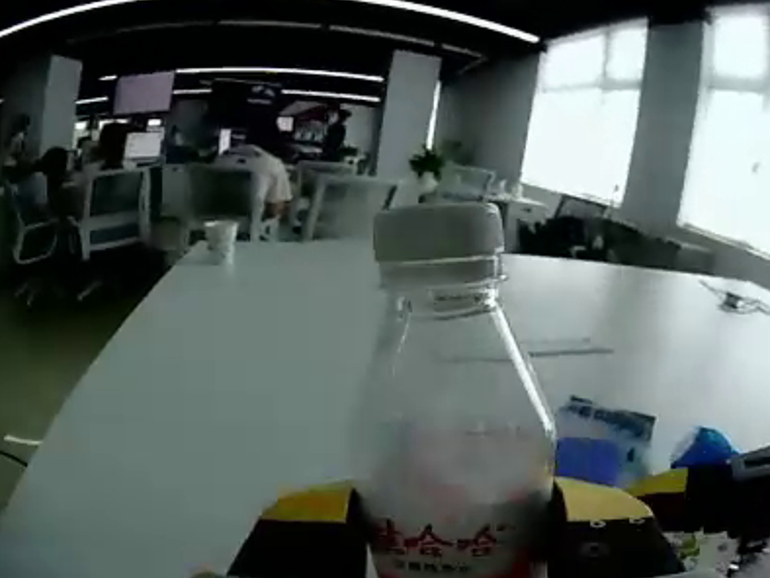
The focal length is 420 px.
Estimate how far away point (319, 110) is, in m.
5.099
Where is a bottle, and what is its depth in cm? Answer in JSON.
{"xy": [452, 424], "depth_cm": 8.7}
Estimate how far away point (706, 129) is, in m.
2.337
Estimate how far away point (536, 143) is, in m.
4.293
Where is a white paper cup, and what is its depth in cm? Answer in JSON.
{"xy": [221, 233], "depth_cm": 72.6}
